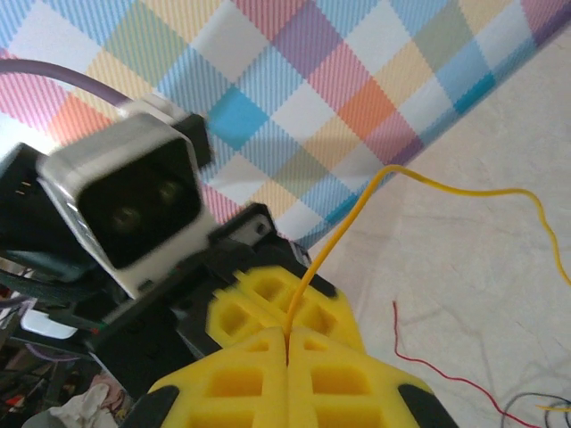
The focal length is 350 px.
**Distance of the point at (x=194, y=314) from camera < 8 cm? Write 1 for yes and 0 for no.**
0

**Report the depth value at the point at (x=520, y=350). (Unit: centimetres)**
Roughly 41.0 cm.

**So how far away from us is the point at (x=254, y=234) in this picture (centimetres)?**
Depth: 18.2 cm.

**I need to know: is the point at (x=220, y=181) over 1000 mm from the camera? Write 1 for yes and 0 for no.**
0

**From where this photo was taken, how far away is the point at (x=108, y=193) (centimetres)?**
Roughly 11.5 cm from the viewpoint.

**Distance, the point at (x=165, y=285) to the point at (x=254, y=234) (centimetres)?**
Close to 5.5 cm.

